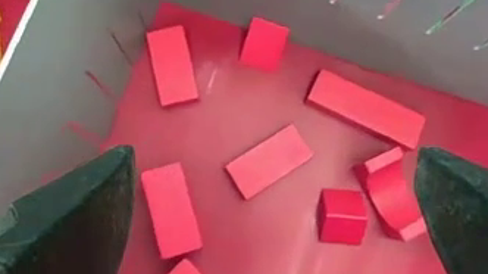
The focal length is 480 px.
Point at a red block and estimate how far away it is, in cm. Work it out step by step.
Position in the image: (271, 161)
Edges: (235, 183), (302, 140)
Span in pixels = √((302 − 235)² + (183 − 140)²) = 80 px
Real span ≈ 6.0 cm
Distance = focal length × real span / span in pixels = 480 × 6.0 / 80 = 36.0 cm
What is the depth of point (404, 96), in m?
0.390
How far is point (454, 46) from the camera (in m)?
0.310
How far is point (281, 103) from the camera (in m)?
0.384
